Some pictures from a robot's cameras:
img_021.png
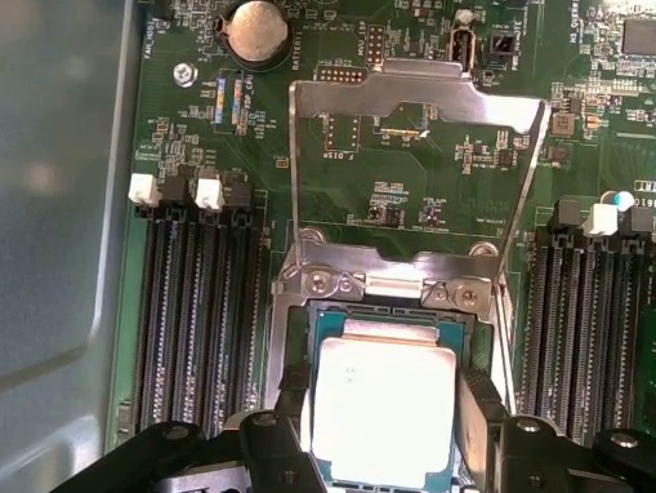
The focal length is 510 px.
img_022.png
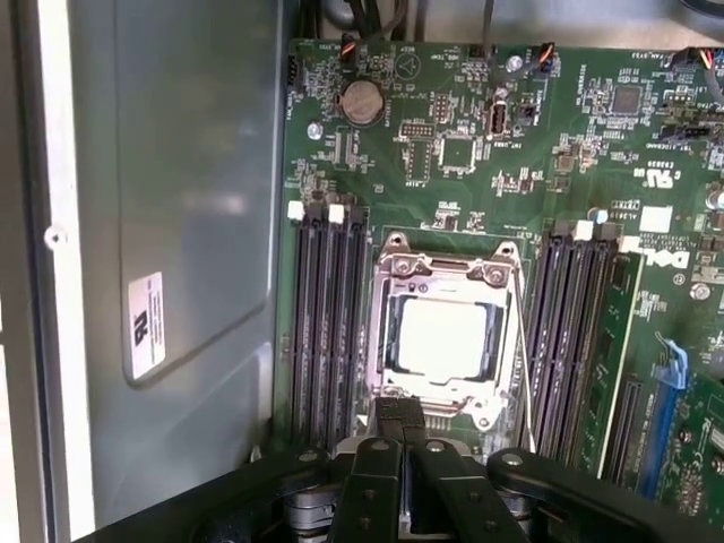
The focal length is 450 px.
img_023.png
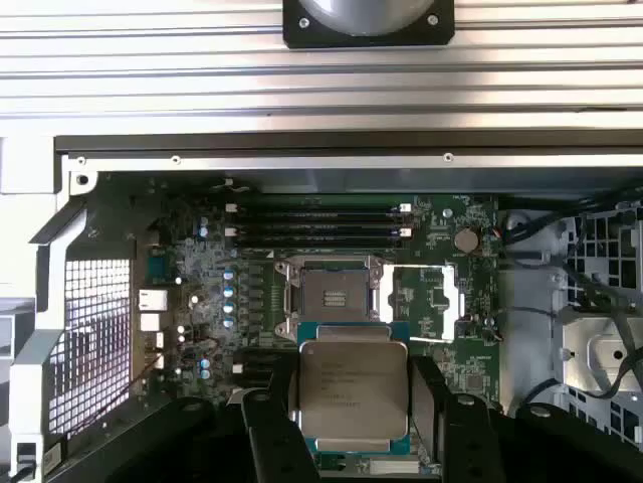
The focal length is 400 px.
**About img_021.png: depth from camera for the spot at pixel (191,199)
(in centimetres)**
15.7 centimeters

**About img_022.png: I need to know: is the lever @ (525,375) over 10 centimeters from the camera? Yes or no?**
Yes

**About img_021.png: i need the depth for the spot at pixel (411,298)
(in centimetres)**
15.9 centimeters

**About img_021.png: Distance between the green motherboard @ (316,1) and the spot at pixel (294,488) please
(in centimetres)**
14.4 centimeters

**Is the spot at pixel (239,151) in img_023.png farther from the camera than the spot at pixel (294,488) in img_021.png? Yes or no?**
Yes

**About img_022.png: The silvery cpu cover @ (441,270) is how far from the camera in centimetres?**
22.3 centimeters

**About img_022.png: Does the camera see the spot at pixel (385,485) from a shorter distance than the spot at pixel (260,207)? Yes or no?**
Yes

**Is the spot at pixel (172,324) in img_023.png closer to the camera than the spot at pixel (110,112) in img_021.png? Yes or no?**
No

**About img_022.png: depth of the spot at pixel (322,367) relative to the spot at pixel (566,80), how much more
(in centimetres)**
4.2 centimeters

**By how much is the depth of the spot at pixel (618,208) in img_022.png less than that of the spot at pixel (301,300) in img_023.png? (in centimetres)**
13.1 centimeters

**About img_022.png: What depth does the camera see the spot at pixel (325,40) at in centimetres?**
21.9 centimeters

